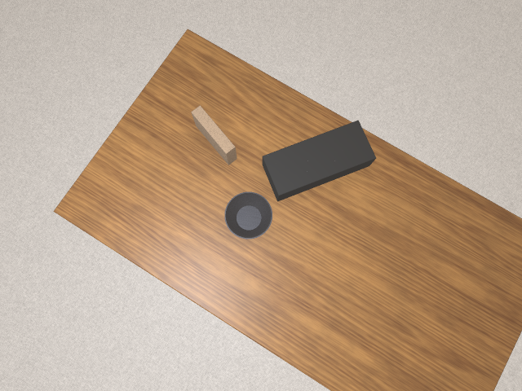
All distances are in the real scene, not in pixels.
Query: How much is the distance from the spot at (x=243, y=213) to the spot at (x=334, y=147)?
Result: Roughly 25.6 centimeters.
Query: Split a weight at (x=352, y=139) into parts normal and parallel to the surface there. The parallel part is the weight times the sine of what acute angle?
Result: Roughly 0 degrees.
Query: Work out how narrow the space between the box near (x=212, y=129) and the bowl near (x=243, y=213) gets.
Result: Roughly 8.3 centimeters.
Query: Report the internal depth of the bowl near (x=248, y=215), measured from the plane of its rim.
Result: Roughly 3.4 centimeters.
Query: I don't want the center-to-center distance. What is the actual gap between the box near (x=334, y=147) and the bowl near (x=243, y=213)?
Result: Roughly 2.4 centimeters.
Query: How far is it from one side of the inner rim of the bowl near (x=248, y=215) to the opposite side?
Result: Roughly 10.2 centimeters.
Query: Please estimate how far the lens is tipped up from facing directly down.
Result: Roughly 13 degrees.
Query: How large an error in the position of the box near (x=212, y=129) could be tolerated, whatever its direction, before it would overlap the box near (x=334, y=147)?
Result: Roughly 6.1 centimeters.
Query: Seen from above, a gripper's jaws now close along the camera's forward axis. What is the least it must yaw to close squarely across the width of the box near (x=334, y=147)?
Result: Roughly 22 degrees.
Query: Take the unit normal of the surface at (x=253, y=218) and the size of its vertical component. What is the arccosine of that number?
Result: Roughly 0 degrees.
